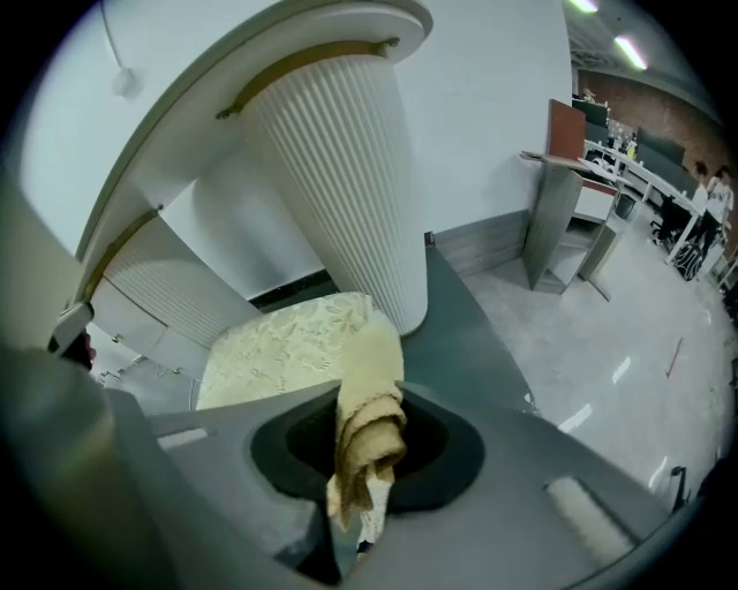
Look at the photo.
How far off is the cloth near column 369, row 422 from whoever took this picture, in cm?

7.2

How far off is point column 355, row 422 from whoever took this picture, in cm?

7.1

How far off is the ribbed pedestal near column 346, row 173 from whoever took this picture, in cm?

20.8

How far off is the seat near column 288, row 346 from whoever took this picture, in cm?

21.8

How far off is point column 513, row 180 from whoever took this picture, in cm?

64.7

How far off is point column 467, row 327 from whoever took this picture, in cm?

56.4

